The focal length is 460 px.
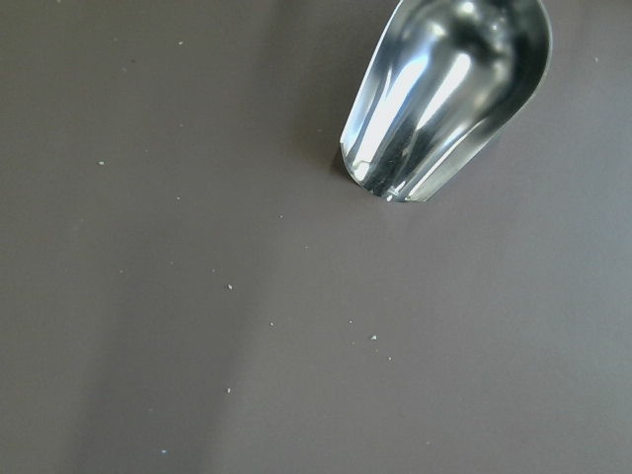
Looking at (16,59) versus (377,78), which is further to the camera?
(16,59)

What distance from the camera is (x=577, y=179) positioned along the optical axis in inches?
12.19

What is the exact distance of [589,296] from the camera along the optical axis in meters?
0.31

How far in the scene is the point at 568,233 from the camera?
309mm

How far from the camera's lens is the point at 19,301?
304 millimetres

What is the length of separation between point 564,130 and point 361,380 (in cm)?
21.8

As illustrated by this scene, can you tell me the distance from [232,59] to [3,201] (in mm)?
180

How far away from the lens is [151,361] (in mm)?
305

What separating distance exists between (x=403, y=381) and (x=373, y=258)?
8.6 centimetres

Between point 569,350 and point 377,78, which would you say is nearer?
point 377,78

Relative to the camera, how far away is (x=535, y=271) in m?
0.31

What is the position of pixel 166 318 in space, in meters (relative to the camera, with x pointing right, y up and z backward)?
(-0.101, -0.055, -0.305)

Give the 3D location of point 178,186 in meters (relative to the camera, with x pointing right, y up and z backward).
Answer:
(-0.093, 0.033, -0.305)

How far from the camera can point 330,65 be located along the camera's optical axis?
12.10 inches

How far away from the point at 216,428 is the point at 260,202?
0.15 m

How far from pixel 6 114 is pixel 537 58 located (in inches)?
13.38

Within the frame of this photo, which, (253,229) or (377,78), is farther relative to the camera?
(253,229)

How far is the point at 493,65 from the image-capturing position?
0.28 metres

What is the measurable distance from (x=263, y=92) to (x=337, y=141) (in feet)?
0.20

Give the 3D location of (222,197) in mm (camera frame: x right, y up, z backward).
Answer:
(-63, 26, -306)

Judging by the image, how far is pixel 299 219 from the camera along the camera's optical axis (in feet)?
1.01
